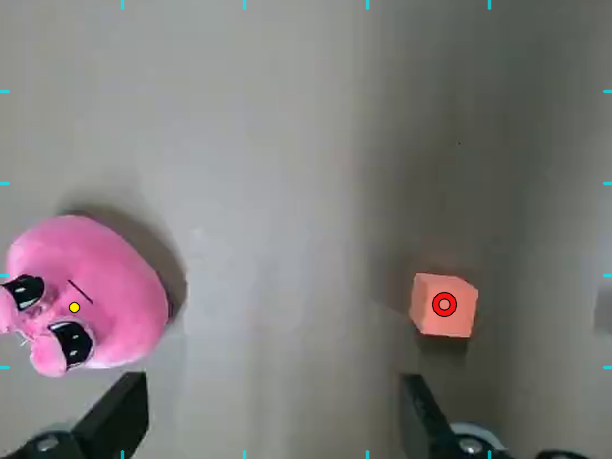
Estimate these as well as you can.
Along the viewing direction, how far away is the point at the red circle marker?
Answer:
0.506 m.
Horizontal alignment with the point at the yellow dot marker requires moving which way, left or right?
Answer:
Left.
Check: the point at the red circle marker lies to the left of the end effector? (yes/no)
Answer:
No.
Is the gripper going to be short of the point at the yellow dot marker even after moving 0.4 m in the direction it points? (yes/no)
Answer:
No.
